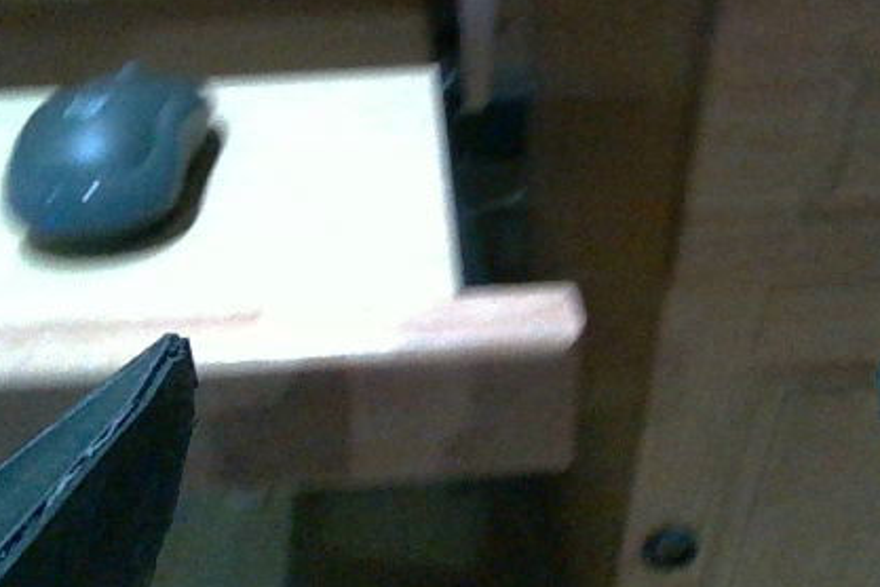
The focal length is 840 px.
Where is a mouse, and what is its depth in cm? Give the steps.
Position in the image: (102, 157)
Endpoints: (22, 130), (182, 184)
Apparent size = √((182 - 22)² + (184 - 130)²) = 169 px
Real size ≈ 5.2 cm
Depth = focal length × real size / apparent size = 840 × 5.2 / 169 = 25.8 cm
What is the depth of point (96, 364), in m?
0.20
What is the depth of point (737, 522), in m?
0.60
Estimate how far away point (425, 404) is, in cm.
20.7
